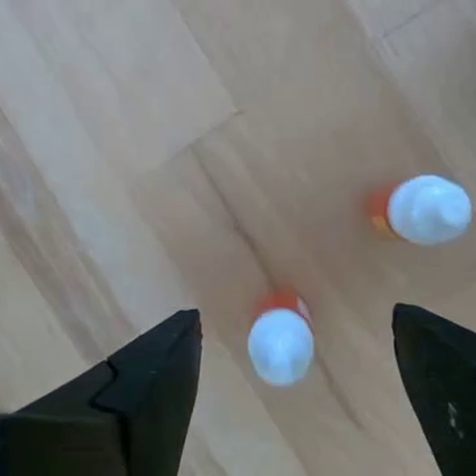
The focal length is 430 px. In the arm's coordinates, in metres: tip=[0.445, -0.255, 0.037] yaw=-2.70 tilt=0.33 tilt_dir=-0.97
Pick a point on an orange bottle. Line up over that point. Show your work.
Orange bottle: pixel (280, 343)
Where the gripper would land: (294, 315)
Gap right in the image ≈ -0.003 m
Gap up in the image ≈ -0.005 m
Image right, in the arm's axes = (cos(yaw), sin(yaw)) = (cos(-2.70), sin(-2.70)) = (-0.904, -0.427)
Image up, in the arm's axes = (-sin(yaw), cos(yaw)) = (0.427, -0.904)
Move = gap right · image right + gap up · image up = -0.003 · (-0.904, -0.427) + (-0.005) · (0.427, -0.904) = (0.001, 0.006) m
Target = tip + move = (0.445, -0.255) + (0.001, 0.006) = (0.446, -0.249) m
Length of the move = √(0.001² + 0.006²) = 0.006 m
Lined up before moving (within 0.02 m)? 0.006 < 0.02, so yes
